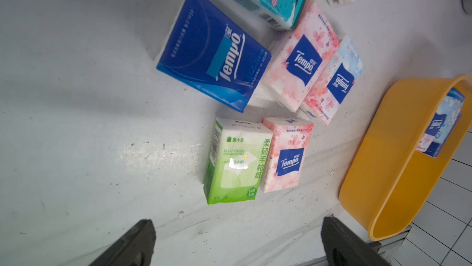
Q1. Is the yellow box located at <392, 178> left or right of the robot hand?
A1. Right, as far as I can tell.

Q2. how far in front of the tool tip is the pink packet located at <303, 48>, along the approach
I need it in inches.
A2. That'd be 3.7 in.

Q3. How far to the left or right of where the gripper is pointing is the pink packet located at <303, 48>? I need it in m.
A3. 0.059 m right, approximately.

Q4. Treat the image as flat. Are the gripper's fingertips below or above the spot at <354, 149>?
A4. The gripper's fingertips appear below the spot at <354, 149> in the image.

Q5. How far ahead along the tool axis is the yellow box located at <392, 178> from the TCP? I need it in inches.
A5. The yellow box located at <392, 178>: 4.3 in.

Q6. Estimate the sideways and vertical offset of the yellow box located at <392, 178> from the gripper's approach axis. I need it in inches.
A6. You'd move 8.0 in right and 2.8 in down.

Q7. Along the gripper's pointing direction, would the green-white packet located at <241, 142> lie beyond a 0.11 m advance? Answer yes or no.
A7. no

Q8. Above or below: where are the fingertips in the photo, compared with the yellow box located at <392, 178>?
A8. The fingertips appear below the yellow box located at <392, 178> in the photo.

